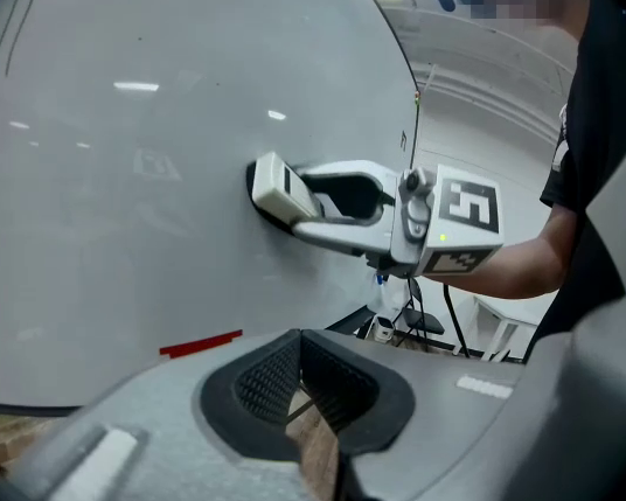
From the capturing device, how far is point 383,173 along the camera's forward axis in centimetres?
18.7

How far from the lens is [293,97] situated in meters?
0.173

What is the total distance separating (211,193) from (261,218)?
63 millimetres

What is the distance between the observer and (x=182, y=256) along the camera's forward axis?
144mm

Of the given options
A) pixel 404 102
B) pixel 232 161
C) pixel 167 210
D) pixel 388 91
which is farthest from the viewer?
pixel 404 102

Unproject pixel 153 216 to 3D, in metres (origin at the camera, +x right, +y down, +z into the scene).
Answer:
(-0.135, -0.028, 0.115)

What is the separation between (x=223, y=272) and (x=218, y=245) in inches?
1.26

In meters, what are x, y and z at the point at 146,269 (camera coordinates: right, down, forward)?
(-0.149, 0.018, 0.121)

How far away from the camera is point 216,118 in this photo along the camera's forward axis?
0.411 ft

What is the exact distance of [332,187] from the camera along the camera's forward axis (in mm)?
204

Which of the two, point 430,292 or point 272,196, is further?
point 430,292

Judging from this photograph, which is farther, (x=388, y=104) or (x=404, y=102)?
(x=404, y=102)

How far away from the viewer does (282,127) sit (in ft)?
0.583

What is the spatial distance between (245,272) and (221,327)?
79 millimetres

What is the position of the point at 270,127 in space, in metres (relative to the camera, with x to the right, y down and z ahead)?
(-0.046, -0.137, 0.167)

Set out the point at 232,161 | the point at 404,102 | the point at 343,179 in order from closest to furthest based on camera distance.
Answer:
the point at 232,161, the point at 343,179, the point at 404,102

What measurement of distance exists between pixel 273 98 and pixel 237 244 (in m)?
0.172

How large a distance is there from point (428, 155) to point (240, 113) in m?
2.315

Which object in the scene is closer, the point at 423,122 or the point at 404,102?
the point at 404,102

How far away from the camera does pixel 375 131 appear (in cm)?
33.6

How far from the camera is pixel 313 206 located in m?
0.189

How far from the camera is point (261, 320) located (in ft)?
0.791

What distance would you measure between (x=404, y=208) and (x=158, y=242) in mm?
230
